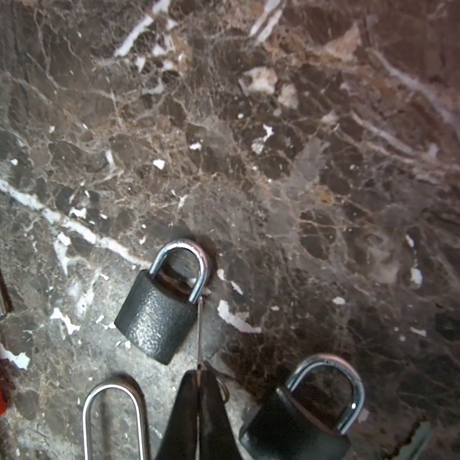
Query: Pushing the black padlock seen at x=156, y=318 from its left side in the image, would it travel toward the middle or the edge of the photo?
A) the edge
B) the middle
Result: B)
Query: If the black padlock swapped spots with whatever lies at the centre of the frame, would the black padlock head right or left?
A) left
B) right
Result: B)
